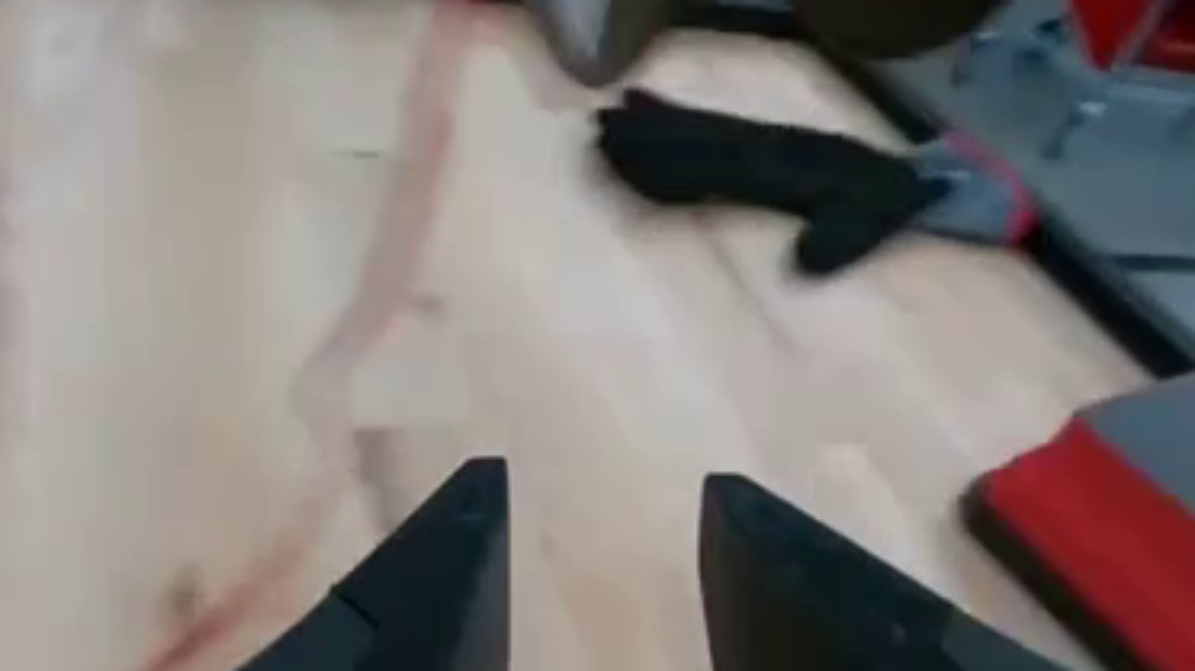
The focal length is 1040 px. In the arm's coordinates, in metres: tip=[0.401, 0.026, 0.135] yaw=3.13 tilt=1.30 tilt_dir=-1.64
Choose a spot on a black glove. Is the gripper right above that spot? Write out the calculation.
Black glove: pixel (769, 158)
Spot straight below the gripper: below the image
Offset right in the image ≈ 0.135 m
Offset up in the image ≈ 0.365 m
Image right, in the arm's axes = (cos(yaw), sin(yaw)) = (cos(3.13), sin(3.13)) = (-1.000, 0.012)
Image up, in the arm's axes = (-sin(yaw), cos(yaw)) = (-0.012, -1.000)
Move = offset right × image right + offset up × image up = 0.135 × (-1.000, 0.012) + 0.365 × (-0.012, -1.000) = (-0.139, -0.363) m
Target = tip + move = (0.401, 0.026) + (-0.139, -0.363) = (0.262, -0.337) m
Distance to move = √((-0.139)² + (-0.363)²) = 0.389 m
Lined up (within 0.02 m)? 0.389 ≥ 0.02, so no
